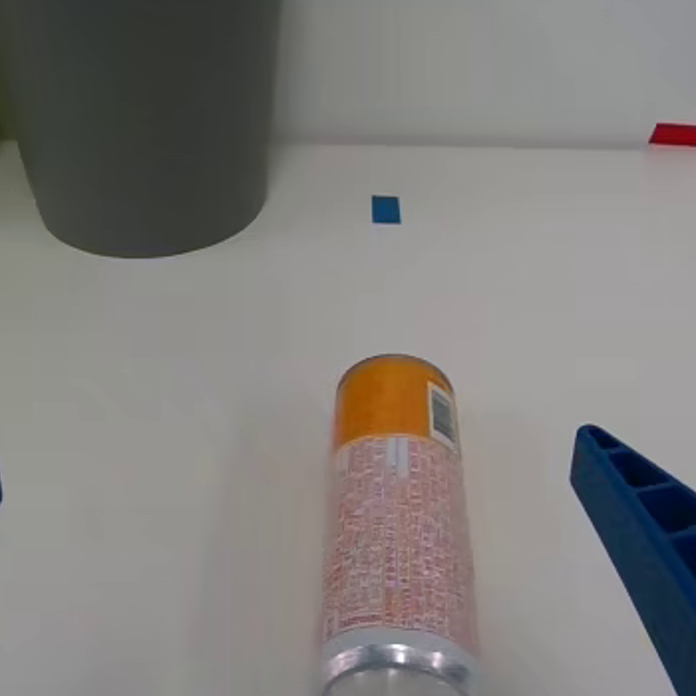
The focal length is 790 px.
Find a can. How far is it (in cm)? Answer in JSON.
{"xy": [398, 635], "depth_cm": 23.1}
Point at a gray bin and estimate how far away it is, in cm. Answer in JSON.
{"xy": [132, 20], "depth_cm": 39.4}
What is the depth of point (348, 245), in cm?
50.4
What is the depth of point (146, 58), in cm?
40.9
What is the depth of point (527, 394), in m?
0.387
